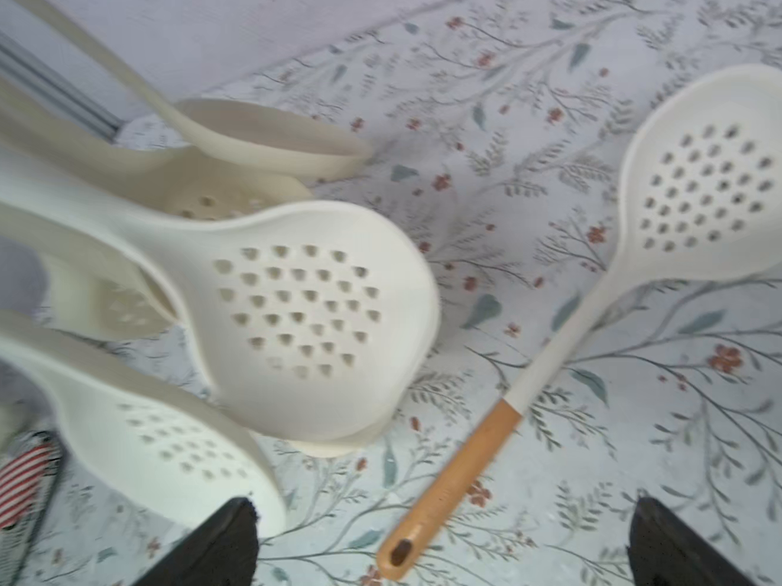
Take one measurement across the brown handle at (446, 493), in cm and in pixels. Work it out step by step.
Real size ≈ 12.6 cm
Endpoints: (381, 575), (514, 409)
Apparent size = sqrt((514 - 381)^2 + (575 - 409)^2) = 213 px
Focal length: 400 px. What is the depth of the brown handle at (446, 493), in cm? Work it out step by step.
Distance from the camera = focal length * real size / apparent size = 400 * 12.6 / 213 = 23.7 cm
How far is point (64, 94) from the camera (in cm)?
66.4
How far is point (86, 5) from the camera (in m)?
0.538
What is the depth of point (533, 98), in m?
0.352
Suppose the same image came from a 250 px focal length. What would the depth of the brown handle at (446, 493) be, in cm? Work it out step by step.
Distance from the camera = focal length * real size / apparent size = 250 * 12.6 / 213 = 14.8 cm
